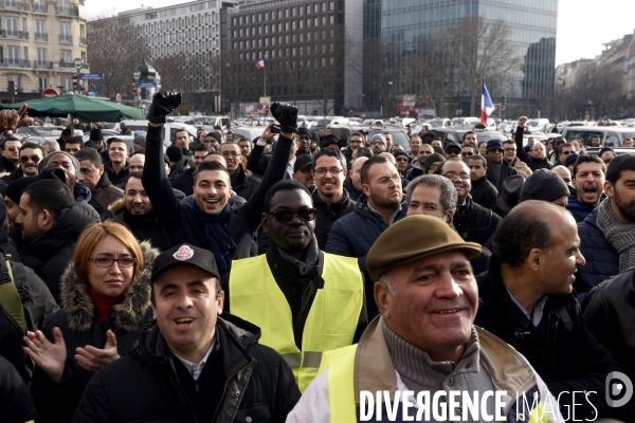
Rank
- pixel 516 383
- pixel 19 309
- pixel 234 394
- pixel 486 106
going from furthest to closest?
pixel 486 106, pixel 19 309, pixel 234 394, pixel 516 383

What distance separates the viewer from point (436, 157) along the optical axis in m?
8.72

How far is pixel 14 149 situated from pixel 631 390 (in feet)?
32.1

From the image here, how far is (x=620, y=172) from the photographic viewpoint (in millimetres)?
4809

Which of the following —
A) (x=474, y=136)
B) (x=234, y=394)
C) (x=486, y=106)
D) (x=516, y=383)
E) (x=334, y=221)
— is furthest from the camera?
(x=486, y=106)

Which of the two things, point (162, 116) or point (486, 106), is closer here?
point (162, 116)

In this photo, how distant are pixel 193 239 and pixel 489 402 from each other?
3.23 m

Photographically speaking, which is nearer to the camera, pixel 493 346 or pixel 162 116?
pixel 493 346

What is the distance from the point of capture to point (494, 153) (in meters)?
11.1

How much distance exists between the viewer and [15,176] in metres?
8.65

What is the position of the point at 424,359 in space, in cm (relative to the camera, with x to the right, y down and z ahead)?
(34, 47, 220)

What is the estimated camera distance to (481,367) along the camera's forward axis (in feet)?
7.48

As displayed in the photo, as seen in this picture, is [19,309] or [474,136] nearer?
[19,309]

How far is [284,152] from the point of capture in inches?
218

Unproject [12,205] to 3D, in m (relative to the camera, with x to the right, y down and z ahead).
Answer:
(-2.45, -0.05, 5.56)

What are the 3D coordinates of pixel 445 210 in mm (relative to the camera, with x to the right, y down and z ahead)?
(882, -4, 4797)

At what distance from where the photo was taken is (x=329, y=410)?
82.6 inches

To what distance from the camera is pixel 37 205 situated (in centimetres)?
490

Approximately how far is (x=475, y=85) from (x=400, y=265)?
7649cm

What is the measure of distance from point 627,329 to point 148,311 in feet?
7.71

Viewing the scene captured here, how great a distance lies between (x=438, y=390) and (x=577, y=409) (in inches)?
45.0

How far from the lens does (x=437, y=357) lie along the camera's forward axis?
2252mm

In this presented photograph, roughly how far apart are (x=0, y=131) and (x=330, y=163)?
2.89m
